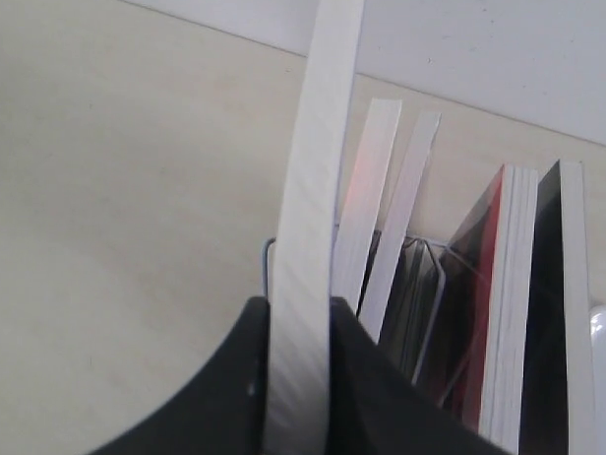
(1) What distance separates the spot at (348, 16) from the camera? Report lengths in centimetres.
Solution: 10.1
(2) Is the spot at (522, 83) more than 70 centimetres from where the picture was taken? Answer yes or no.
Solution: no
(3) Is it the case that the spot at (146, 273) lies farther from the camera than the spot at (495, 421)? Answer yes or no.
Solution: yes
(4) What's farther from the viewpoint: the spot at (591, 104) or the spot at (169, 192)?
Solution: spot at (169, 192)
(5) Judging from the image, how far is the spot at (375, 113) from the spot at (591, 104)? Report lengths in centimetres.
Solution: 28.1
(6) Under 12 centimetres from the camera, the spot at (375, 113)? Answer yes or no.
Solution: no
(7) I'm wondering how far the spot at (522, 83) is from the spot at (348, 16). Report lengths in centimetres.
Solution: 41.0
